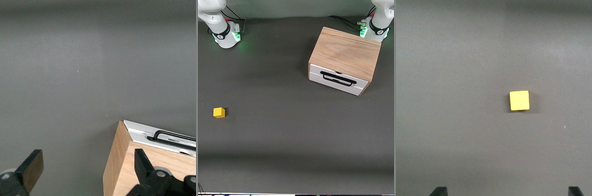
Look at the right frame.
depth reading for the block at [518, 101]	21.6 inches.
the block at [518, 101] span across	2.0 inches.
